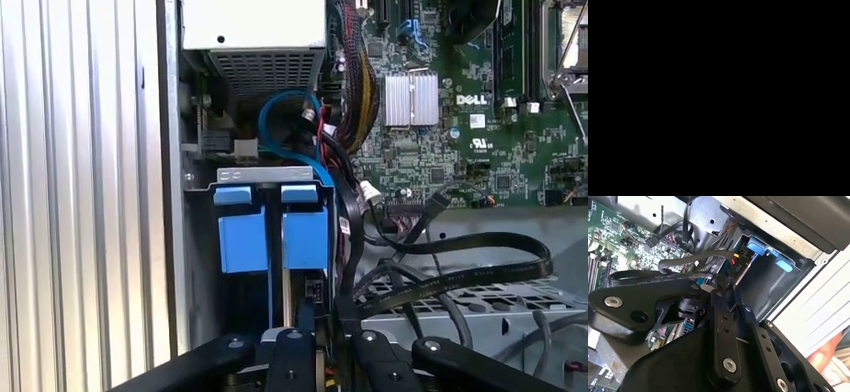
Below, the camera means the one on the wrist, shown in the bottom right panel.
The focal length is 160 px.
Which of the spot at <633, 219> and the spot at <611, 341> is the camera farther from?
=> The spot at <633, 219>.
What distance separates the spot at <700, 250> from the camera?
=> Roughly 294mm.
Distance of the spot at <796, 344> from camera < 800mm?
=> Yes.
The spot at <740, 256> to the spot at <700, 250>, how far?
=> Roughly 163mm.
